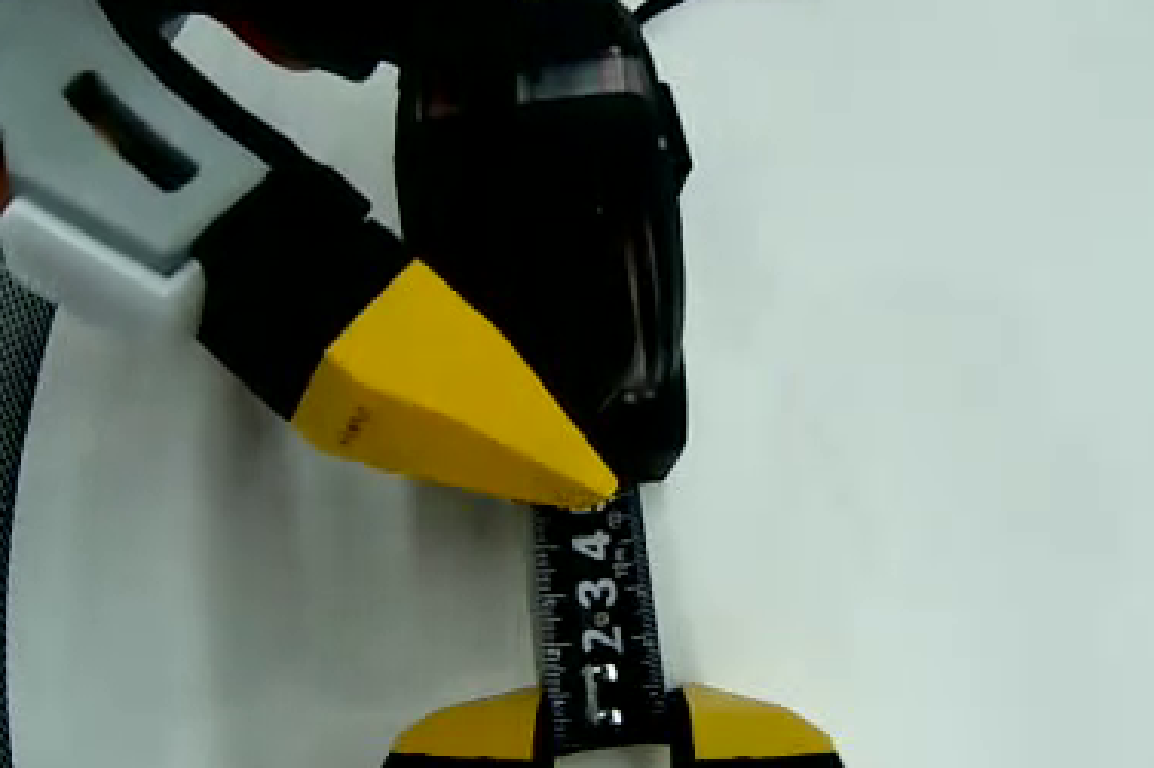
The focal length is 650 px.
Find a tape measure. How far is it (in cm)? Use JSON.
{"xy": [598, 647], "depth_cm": 11.4}
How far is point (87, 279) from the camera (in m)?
0.061
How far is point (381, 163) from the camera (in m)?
0.197
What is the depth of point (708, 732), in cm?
8.6
